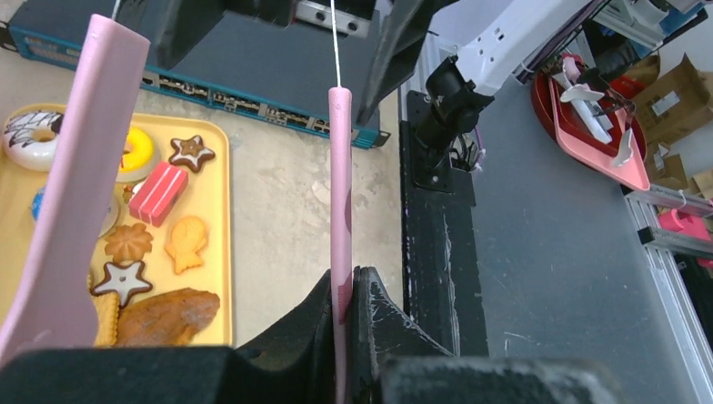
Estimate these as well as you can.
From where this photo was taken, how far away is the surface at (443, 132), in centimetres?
Roughly 59.1cm
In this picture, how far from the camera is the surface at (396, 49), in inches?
Roughly 7.2in
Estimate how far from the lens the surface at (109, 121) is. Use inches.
Roughly 4.5in
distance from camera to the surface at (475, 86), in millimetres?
Roughly 498mm
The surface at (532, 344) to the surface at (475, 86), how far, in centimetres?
Roughly 35.9cm
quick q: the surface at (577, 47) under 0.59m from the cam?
No
